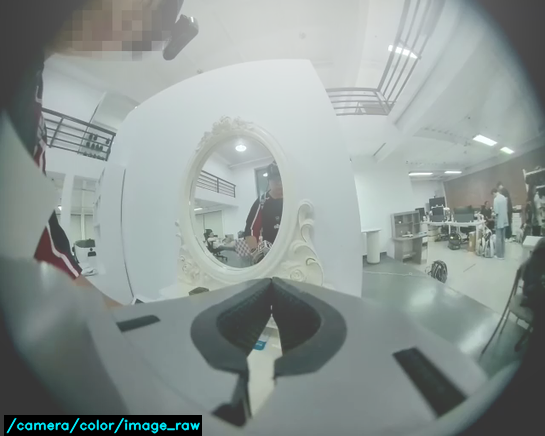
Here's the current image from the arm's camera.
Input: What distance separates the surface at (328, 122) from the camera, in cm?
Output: Roughly 41 centimeters from the viewpoint.
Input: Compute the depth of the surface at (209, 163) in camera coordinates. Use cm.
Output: Close to 56 centimeters.
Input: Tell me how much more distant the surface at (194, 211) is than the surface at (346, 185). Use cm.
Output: 16 centimeters behind.
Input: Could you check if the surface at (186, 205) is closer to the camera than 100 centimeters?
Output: yes
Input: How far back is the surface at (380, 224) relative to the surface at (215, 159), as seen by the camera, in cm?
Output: About 210 centimeters further away.
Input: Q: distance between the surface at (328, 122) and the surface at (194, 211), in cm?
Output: Around 71 centimeters, point to point.
